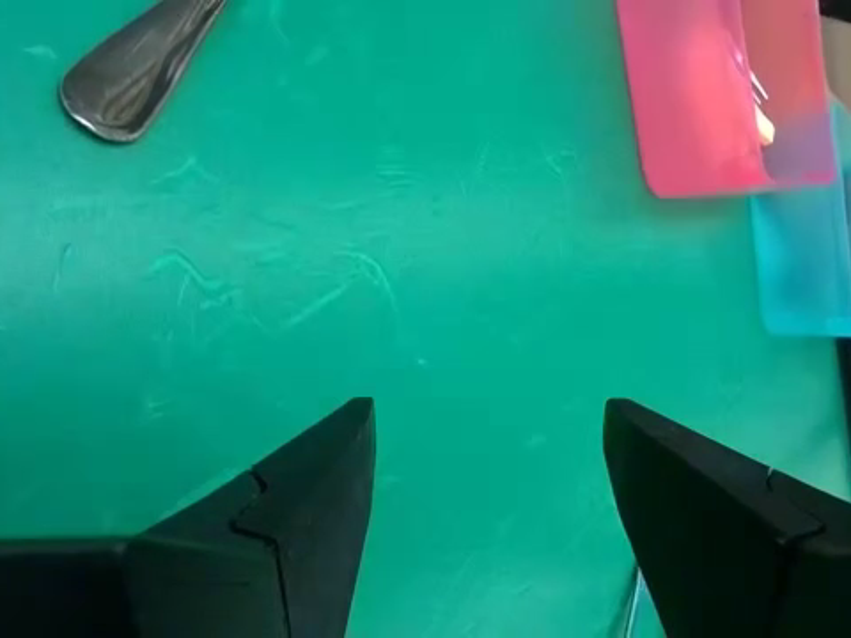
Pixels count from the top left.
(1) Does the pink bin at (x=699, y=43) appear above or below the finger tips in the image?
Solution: above
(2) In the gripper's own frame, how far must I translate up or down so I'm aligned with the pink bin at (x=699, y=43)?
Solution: up 0.093 metres
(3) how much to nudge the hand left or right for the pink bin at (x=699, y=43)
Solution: right 0.130 metres
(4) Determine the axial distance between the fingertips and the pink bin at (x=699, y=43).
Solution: 0.245 metres
